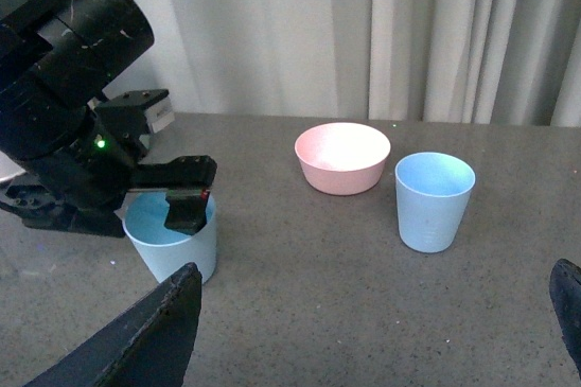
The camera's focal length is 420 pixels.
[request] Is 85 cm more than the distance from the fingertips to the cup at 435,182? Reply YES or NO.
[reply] YES
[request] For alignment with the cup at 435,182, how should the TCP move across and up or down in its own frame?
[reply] 9.5 cm to the right, 16.4 cm down
